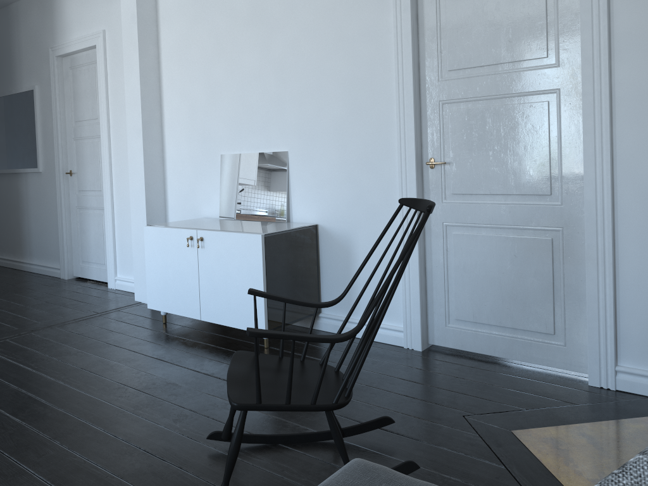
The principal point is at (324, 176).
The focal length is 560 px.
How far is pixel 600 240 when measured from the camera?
2.71 m

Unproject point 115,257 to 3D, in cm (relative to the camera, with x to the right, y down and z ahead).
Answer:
(-200, 78, 535)

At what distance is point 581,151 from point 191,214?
3044 millimetres

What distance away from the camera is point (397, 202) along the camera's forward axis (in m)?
3.43

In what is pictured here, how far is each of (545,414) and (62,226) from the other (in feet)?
16.7

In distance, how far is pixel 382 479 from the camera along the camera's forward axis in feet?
3.88

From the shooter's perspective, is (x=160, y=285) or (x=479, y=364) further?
(x=160, y=285)

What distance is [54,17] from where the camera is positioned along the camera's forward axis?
5.85m

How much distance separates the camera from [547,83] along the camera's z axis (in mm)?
2903

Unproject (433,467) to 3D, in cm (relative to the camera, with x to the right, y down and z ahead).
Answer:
(41, 109, 209)

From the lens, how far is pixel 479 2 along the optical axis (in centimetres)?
311

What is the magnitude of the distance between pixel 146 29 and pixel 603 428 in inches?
167

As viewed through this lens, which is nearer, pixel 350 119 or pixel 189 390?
pixel 189 390

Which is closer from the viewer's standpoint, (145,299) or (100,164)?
(145,299)

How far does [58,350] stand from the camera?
3.61m

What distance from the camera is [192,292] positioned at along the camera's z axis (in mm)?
3793

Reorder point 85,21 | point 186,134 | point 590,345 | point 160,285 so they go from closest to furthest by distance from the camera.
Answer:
point 590,345
point 160,285
point 186,134
point 85,21

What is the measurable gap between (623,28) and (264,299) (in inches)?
94.9

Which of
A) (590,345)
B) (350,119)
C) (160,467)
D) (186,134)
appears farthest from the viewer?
(186,134)

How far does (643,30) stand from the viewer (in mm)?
2583

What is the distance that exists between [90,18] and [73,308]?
2.75 meters

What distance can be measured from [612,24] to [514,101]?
59 cm

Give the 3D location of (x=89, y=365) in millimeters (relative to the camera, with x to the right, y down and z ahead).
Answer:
(-1394, 1123, 3313)
